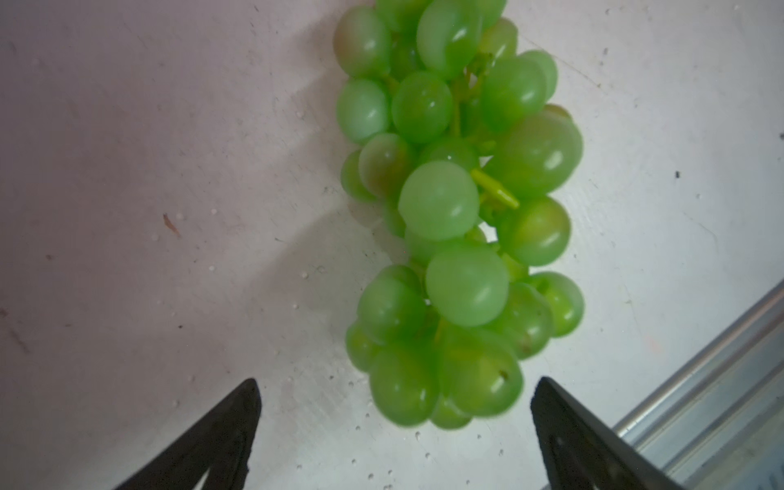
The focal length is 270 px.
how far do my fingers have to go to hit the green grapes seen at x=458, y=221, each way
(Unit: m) Right 0.016 m, up 0.063 m, back 0.004 m
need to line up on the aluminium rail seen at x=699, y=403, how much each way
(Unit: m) Right 0.188 m, down 0.071 m
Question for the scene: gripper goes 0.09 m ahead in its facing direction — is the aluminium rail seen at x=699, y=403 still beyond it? No
